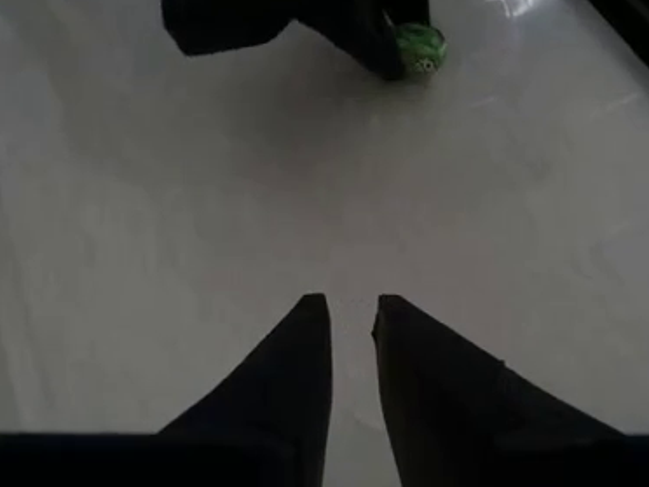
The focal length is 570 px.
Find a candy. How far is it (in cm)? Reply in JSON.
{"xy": [417, 46], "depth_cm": 28.3}
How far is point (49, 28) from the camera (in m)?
0.30
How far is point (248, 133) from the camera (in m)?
0.28
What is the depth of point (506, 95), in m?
0.29
